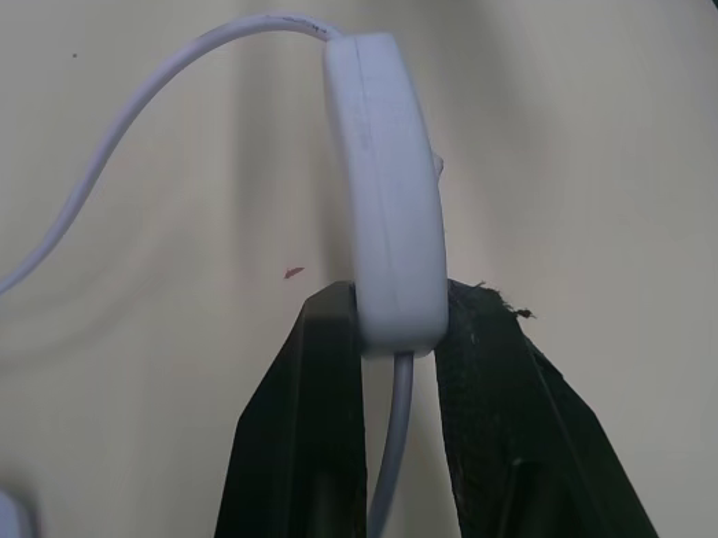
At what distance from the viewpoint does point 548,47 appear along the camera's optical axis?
0.203 m

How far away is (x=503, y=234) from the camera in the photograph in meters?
0.170

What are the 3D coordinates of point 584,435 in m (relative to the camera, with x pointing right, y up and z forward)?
(0.027, -0.020, 0.065)

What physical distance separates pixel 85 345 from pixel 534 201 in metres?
0.152

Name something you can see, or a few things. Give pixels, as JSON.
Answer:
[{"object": "cord", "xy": [113, 140]}]

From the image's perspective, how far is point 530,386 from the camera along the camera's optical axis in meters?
0.068

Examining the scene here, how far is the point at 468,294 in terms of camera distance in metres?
0.080

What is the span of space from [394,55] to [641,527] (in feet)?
0.238

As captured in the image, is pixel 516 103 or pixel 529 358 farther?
pixel 516 103

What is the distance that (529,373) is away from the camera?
0.069m

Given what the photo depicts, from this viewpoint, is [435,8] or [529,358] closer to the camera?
[529,358]

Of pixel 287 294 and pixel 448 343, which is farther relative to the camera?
pixel 287 294

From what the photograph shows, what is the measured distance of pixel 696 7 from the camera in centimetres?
20.6

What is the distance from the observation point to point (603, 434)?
66 millimetres

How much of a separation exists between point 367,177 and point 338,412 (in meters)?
0.034

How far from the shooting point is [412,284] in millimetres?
76

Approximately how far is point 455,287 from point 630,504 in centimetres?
3.6

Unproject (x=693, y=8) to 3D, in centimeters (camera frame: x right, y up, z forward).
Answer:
(13.0, 10.1, 20.6)
